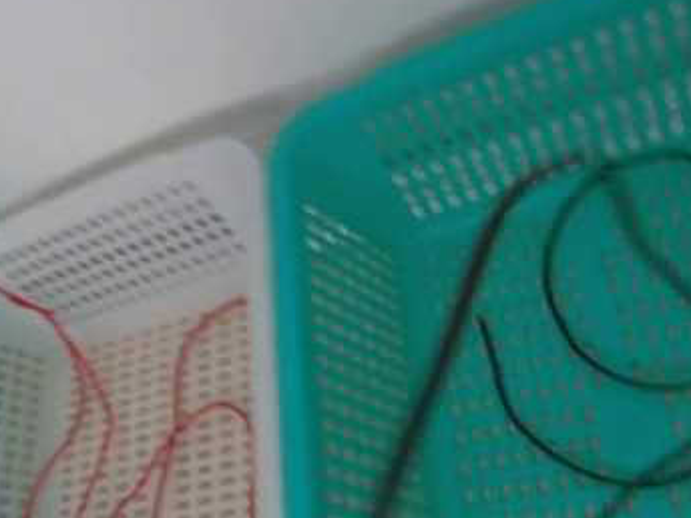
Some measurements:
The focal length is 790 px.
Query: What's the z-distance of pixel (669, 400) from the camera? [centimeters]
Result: 38.2
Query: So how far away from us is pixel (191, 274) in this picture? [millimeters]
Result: 514
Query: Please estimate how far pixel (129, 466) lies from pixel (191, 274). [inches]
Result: 5.2
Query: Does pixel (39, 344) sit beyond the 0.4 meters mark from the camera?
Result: Yes.
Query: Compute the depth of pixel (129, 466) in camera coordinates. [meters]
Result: 0.490
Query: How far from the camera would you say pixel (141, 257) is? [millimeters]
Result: 505
